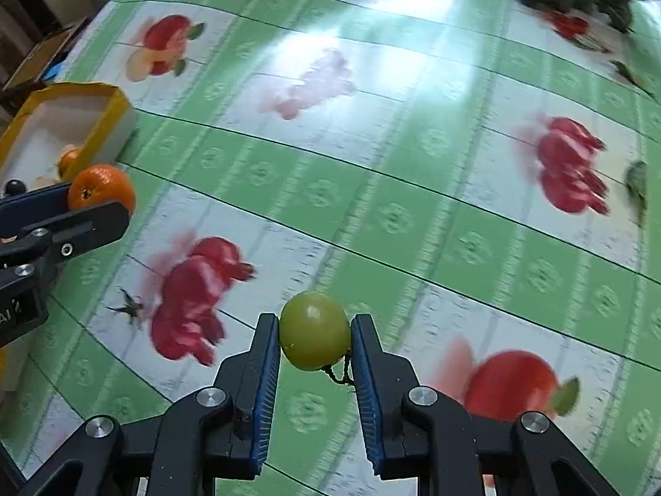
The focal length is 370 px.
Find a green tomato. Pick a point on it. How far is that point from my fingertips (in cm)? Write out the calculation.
Where the fingertips would meet: pixel (310, 334), depth ≈ 12.9 cm
Green tomato: pixel (312, 324), depth ≈ 11.0 cm
Forward = object depth − fingertip depth = 11.0 − 12.9 = -1.9 cm
Right of the fingertips ≈ 0.0 cm
Down from the fingertips ≈ -0.8 cm
Distance = √(forward² + right² + down²) = √((-1.9)² + 0.0² + (-0.8)²) = 2.1 cm
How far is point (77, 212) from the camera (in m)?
0.131
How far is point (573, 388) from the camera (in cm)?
16.0
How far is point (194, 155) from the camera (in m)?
0.288
